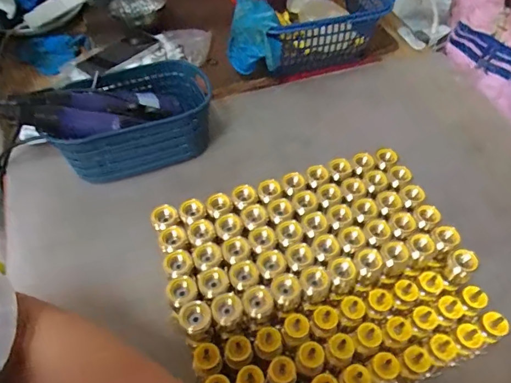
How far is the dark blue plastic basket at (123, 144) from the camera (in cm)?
63.8
